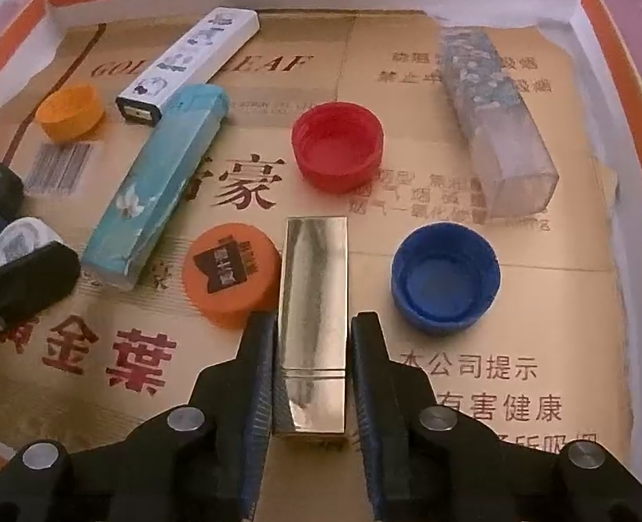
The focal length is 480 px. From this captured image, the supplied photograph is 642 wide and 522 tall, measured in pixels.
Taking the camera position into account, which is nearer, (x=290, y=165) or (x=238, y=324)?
(x=238, y=324)

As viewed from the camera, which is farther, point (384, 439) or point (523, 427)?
point (523, 427)

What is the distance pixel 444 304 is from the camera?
13.1cm

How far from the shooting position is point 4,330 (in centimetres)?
11.0

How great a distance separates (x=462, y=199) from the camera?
15.2cm

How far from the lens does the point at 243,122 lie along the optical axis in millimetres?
176

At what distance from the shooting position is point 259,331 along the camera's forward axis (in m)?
0.114

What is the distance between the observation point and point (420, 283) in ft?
0.438

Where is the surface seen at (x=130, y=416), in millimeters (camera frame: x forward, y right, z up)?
(132, -56, -48)

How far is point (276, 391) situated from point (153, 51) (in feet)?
0.602

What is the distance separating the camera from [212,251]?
13.8 centimetres

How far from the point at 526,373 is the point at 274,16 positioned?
19.4cm

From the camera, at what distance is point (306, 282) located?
0.417ft

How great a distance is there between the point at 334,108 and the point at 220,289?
0.072 meters

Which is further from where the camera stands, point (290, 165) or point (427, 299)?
point (290, 165)

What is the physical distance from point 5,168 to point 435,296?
0.169 metres

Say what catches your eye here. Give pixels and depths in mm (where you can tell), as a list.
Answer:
- gold box (314, 292): 126 mm
- orange printed cap (232, 268): 135 mm
- clear box (498, 128)
- red cap (338, 145): 157 mm
- blue cap (447, 272): 134 mm

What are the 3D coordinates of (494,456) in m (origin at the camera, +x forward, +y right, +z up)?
(0.072, 0.029, -0.033)
